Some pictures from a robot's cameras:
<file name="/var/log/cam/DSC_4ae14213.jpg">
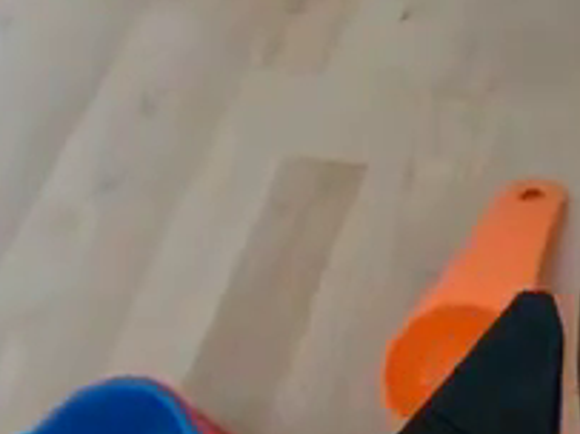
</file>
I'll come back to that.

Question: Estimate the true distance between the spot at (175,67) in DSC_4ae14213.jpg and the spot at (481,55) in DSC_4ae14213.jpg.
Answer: 18.2 centimetres

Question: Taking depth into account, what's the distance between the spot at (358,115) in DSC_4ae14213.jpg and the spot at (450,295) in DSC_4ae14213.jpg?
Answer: 13.4 centimetres

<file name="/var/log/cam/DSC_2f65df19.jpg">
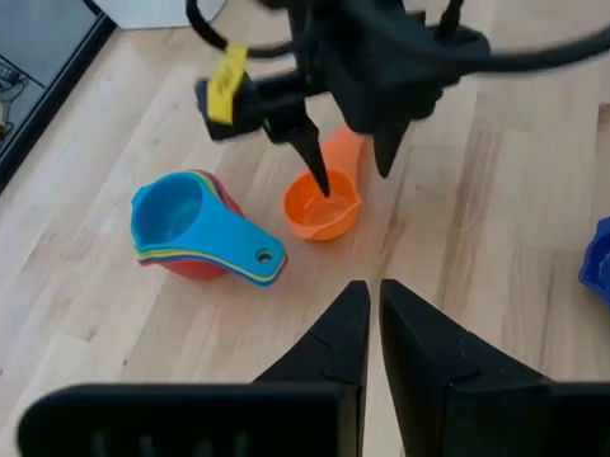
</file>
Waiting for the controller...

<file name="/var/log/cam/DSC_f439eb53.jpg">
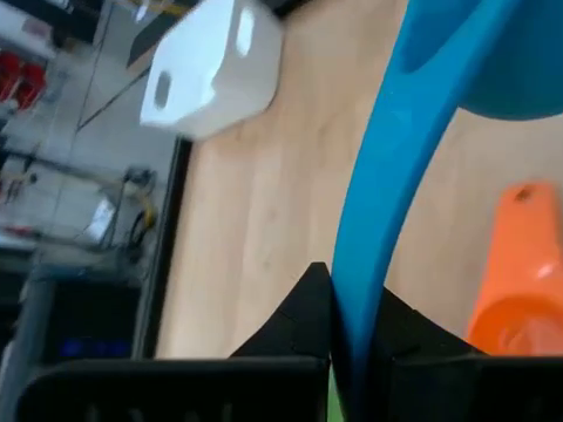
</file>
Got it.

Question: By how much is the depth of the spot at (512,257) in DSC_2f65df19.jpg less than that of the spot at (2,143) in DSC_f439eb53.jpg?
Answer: 225.5 centimetres

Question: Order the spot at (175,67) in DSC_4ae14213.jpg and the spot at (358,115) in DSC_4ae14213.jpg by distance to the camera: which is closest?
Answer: the spot at (358,115) in DSC_4ae14213.jpg

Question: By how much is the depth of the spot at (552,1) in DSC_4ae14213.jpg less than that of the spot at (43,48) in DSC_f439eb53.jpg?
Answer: 370.6 centimetres

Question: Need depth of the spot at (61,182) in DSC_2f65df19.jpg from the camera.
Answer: 50.4 centimetres

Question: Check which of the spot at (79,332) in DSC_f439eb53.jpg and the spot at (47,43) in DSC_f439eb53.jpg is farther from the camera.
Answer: the spot at (47,43) in DSC_f439eb53.jpg

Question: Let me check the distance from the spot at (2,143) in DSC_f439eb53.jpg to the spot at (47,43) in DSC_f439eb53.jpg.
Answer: 225.3 centimetres

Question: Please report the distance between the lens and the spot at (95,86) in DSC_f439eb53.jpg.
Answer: 454.0 centimetres

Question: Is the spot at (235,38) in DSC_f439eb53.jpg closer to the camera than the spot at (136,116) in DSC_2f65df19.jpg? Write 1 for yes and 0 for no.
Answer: 1

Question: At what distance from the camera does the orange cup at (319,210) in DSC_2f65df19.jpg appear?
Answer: 34.7 centimetres

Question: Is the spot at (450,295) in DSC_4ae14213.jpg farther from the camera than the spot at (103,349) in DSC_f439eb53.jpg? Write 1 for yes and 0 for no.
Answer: 0

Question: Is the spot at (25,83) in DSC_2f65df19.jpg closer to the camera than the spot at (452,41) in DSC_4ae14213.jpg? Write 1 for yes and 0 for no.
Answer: 0

